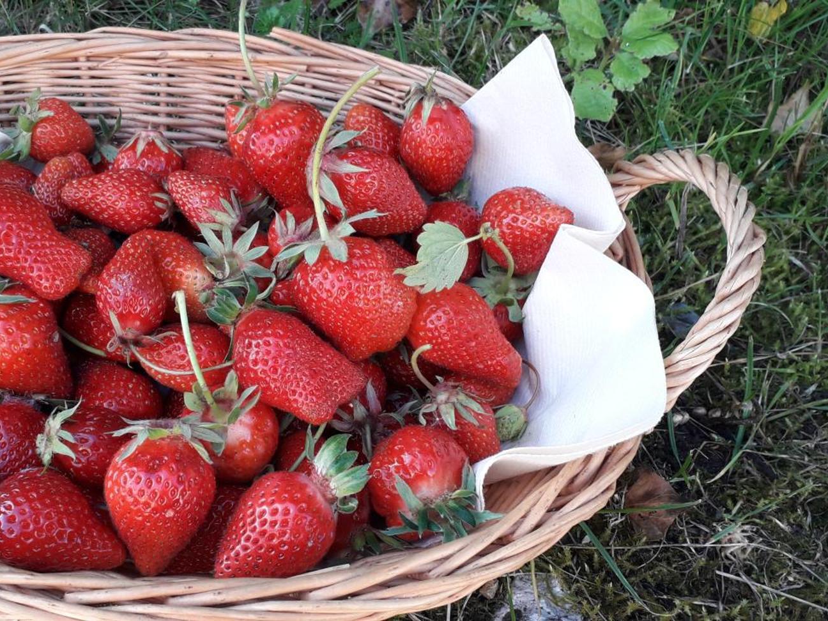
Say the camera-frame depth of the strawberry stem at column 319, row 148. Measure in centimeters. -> about 34.5cm
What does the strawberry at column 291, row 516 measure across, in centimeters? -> about 2.8cm
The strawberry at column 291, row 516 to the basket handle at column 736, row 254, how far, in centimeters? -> about 15.8cm
